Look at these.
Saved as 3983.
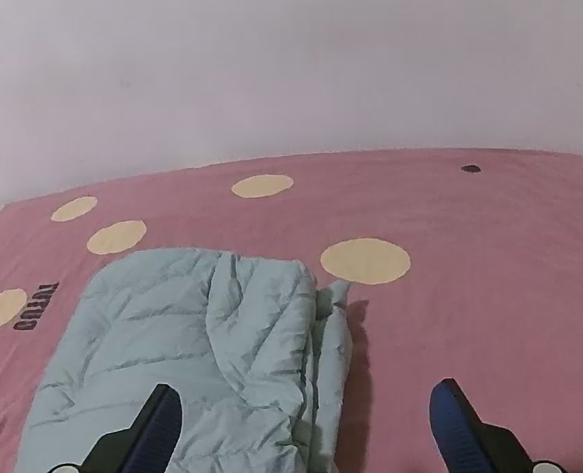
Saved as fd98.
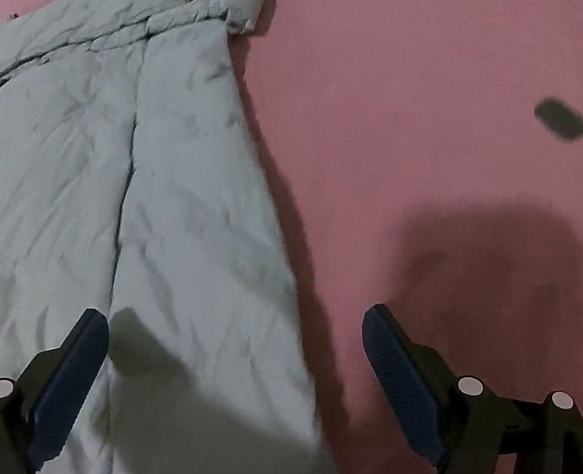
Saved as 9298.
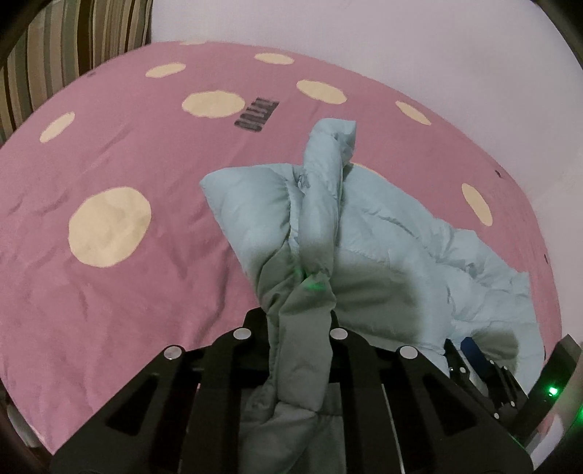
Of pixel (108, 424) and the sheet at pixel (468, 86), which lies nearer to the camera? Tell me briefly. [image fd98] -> pixel (108, 424)
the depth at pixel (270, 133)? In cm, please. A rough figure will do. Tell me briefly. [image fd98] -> 16 centimetres, roughly.
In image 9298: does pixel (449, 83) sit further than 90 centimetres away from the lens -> no
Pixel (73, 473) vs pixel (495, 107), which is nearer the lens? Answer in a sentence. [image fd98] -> Pixel (73, 473) is nearer the lens.
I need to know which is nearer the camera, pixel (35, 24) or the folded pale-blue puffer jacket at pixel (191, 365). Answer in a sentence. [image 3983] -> It's the folded pale-blue puffer jacket at pixel (191, 365).
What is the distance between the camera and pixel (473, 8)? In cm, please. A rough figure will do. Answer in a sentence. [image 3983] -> I'd say 72 centimetres.
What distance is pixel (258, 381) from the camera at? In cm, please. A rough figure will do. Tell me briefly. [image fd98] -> About 10 centimetres.
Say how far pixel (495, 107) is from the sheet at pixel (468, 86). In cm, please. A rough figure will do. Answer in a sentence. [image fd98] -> It comes to 2 centimetres.
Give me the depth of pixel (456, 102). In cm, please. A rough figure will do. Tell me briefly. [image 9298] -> About 48 centimetres.
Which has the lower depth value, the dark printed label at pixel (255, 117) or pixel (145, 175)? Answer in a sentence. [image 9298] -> That would be pixel (145, 175).
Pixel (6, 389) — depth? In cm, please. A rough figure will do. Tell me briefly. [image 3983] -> Estimated at 38 centimetres.
